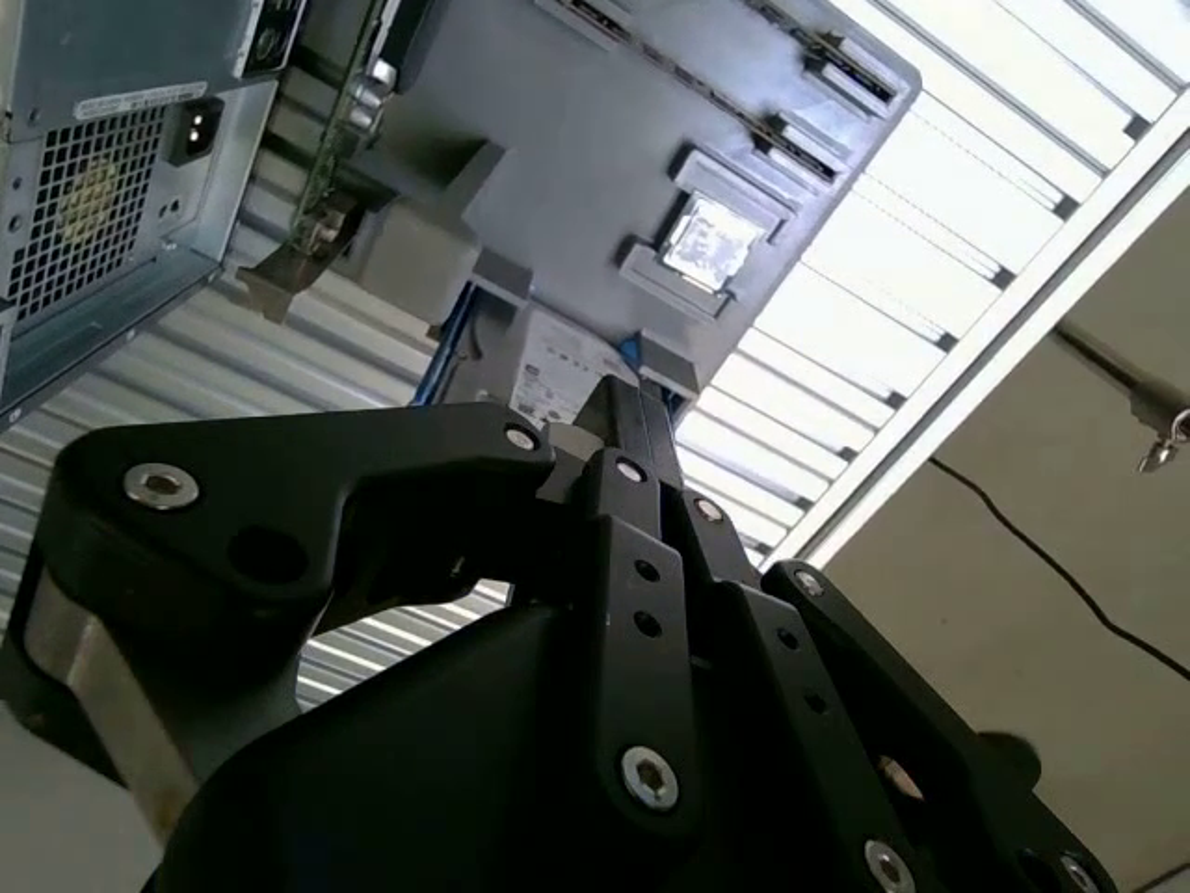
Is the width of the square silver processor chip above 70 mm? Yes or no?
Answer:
no
